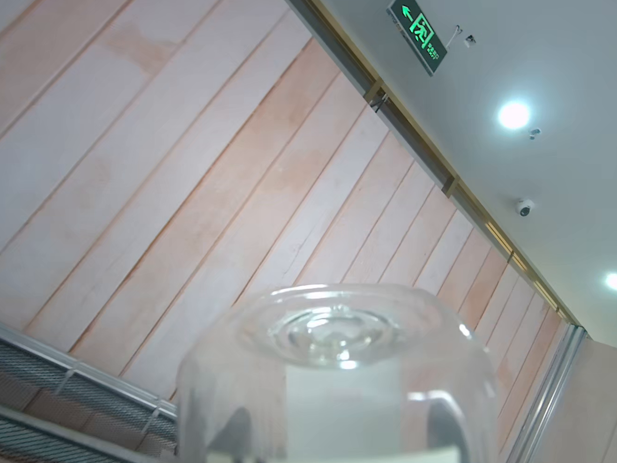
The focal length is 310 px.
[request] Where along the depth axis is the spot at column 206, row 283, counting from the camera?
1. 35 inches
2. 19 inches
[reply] 2
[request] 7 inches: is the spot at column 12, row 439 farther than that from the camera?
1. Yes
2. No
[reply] 1
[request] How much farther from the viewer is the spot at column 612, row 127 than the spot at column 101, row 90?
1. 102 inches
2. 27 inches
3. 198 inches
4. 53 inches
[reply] 2
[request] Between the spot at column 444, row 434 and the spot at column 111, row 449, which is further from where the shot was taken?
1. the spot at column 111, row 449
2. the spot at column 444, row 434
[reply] 1
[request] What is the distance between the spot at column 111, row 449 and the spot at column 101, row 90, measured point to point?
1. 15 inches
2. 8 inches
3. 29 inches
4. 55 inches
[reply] 1
